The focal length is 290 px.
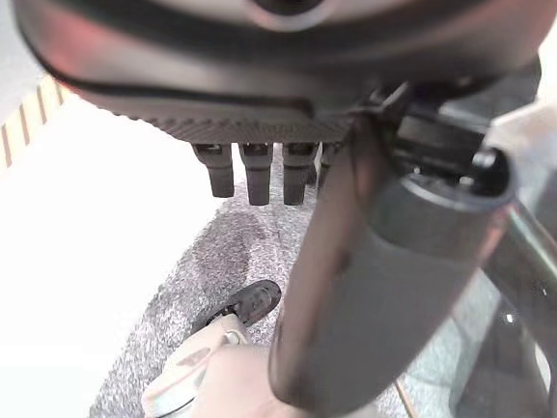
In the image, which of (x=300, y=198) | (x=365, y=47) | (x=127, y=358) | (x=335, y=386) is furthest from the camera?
(x=127, y=358)

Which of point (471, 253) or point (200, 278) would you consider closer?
point (471, 253)

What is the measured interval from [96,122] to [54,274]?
0.318 m

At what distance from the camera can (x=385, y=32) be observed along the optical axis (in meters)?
0.043

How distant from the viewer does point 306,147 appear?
136 millimetres

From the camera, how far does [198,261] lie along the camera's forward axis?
57.9 cm

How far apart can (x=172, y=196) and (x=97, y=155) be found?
0.173 m

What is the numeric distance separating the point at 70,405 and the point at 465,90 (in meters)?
0.692

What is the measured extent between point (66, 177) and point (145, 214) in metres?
0.173

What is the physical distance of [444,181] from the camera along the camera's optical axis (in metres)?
0.049

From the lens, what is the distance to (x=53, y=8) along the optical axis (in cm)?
4.1

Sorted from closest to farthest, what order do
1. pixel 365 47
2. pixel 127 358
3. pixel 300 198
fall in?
1. pixel 365 47
2. pixel 300 198
3. pixel 127 358

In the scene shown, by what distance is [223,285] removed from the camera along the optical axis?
1.885ft

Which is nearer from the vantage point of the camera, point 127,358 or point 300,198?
point 300,198

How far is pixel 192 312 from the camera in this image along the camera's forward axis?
55.6 centimetres

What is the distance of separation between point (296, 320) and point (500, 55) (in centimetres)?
6.6

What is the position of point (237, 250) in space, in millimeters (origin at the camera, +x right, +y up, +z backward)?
(-83, -85, -594)

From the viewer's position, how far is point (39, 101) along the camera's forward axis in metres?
0.623

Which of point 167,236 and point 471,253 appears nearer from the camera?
point 471,253

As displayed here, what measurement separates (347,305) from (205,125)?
0.183 ft

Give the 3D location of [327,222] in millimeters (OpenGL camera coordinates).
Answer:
(10, -3, -61)

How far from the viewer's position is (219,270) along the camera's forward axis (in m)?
0.580

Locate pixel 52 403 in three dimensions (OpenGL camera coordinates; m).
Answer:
(-0.387, -0.332, -0.493)
